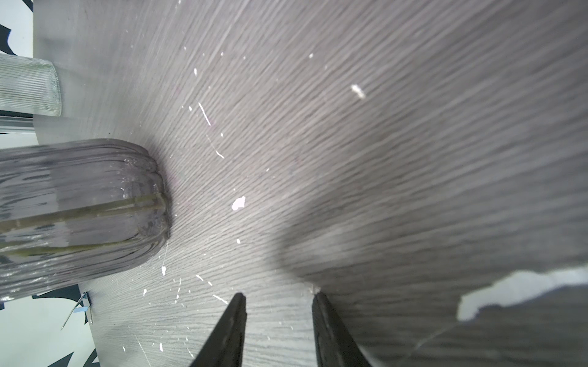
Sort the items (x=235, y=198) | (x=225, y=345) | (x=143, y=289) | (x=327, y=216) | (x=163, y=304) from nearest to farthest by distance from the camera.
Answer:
(x=225, y=345) < (x=327, y=216) < (x=235, y=198) < (x=163, y=304) < (x=143, y=289)

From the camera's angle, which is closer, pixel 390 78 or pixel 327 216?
pixel 390 78

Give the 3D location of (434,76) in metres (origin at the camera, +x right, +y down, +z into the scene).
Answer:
(0.045, -0.030, 0.060)

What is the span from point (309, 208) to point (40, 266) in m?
0.169

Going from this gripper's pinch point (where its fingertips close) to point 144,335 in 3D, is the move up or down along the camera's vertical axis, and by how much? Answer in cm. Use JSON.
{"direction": "down", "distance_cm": 13.4}

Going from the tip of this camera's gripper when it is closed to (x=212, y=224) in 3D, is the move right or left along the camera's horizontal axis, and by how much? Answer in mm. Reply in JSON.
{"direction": "left", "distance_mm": 46}

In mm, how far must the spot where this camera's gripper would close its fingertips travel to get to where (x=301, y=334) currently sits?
26

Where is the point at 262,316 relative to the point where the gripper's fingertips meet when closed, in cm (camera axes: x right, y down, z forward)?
(-1.0, 2.2, 2.7)

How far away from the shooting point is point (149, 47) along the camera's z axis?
15.6 cm

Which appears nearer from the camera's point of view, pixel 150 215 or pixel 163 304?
pixel 150 215

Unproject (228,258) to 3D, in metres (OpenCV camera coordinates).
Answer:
(-0.035, 0.045, 0.133)

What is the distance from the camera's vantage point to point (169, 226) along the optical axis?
0.176 meters

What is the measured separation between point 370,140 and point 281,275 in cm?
7.6

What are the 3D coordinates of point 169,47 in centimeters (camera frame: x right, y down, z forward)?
(-7.7, -8.8, 14.0)

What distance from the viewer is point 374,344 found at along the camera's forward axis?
0.271 ft

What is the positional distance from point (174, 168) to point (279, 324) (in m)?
0.126

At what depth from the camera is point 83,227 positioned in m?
0.139

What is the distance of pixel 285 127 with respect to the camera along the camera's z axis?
9.4 centimetres

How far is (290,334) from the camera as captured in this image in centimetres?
11.0

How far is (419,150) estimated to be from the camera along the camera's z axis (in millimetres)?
65

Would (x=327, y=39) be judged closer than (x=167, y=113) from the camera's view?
Yes

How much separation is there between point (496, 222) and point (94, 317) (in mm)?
723

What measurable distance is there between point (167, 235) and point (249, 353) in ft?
0.361

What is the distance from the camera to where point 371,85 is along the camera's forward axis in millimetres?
70

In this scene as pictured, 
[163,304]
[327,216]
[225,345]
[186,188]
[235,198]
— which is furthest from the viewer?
[163,304]

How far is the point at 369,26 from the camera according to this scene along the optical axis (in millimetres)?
68

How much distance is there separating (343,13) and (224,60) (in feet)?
0.215
